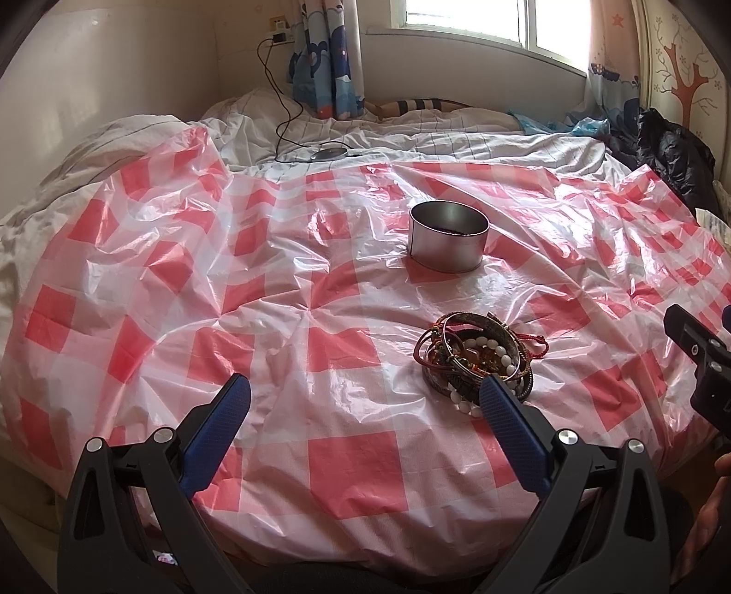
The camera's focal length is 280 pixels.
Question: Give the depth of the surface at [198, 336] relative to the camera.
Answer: 219 millimetres

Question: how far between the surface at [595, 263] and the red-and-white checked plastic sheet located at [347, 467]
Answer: 405 millimetres

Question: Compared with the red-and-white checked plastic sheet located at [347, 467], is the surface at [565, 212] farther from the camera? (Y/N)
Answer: Y

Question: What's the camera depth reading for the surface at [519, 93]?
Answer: 897 millimetres

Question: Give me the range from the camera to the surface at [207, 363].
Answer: 207 millimetres

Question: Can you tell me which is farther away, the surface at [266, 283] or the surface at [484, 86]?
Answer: the surface at [484, 86]

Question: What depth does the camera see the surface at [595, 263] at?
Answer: 308 millimetres

